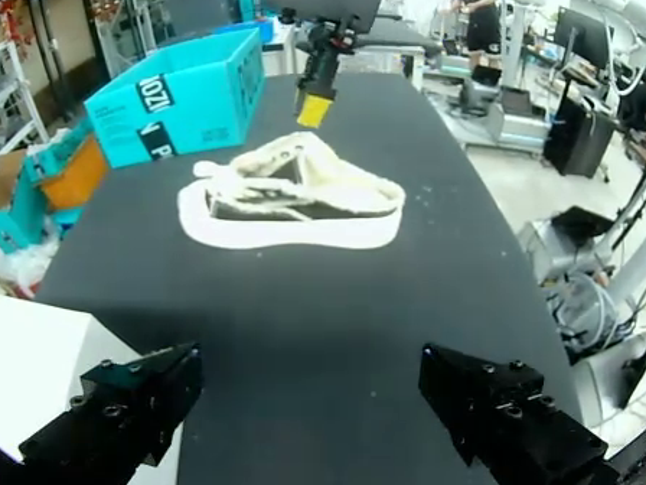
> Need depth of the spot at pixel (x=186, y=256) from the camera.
341 millimeters, roughly.
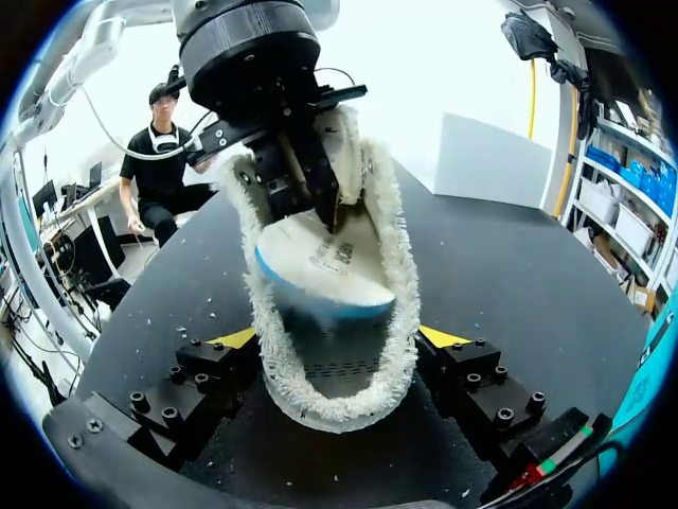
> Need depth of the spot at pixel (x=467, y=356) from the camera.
66 millimeters, roughly.
